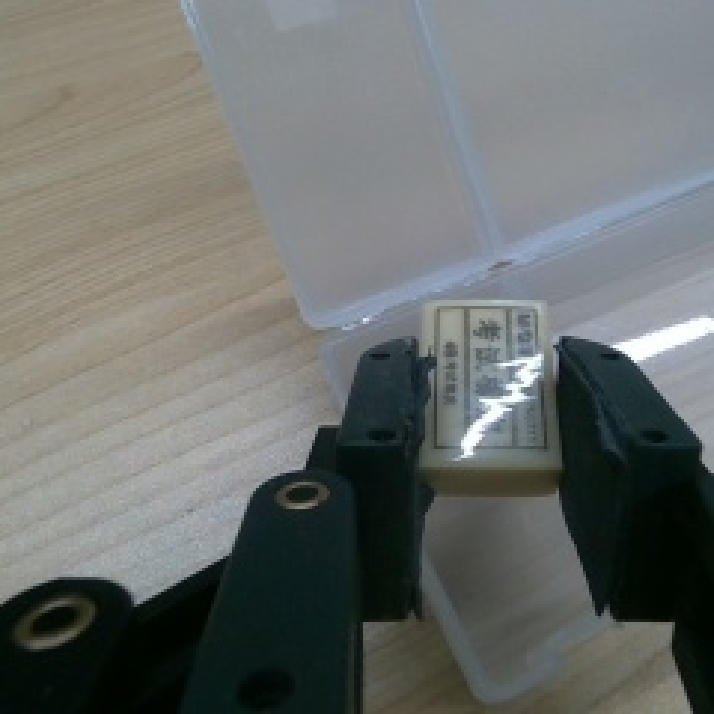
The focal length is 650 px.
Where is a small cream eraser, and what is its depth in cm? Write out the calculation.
Position in the image: (492, 438)
Edge pixels: (432, 398), (554, 398)
Span in pixels = 554 − 432 = 122 px
Real span ≈ 1.9 cm
Depth = focal length × real span / span in pixels = 650 × 1.9 / 122 = 10.1 cm
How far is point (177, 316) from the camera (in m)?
0.154
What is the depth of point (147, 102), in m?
0.196
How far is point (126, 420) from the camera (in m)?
0.139
